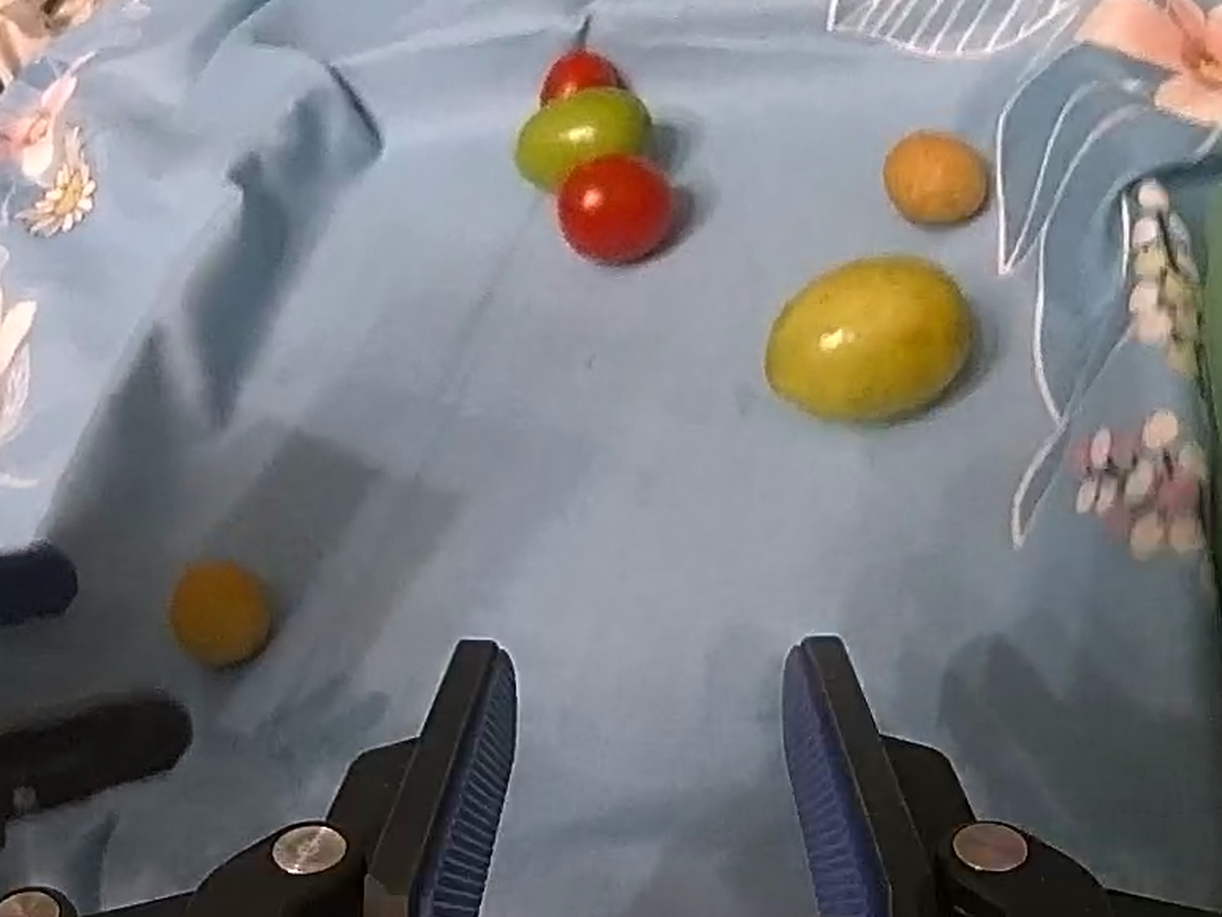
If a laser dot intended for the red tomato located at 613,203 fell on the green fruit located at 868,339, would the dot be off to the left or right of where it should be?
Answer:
right
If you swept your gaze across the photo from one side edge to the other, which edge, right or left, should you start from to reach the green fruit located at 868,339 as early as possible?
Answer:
right
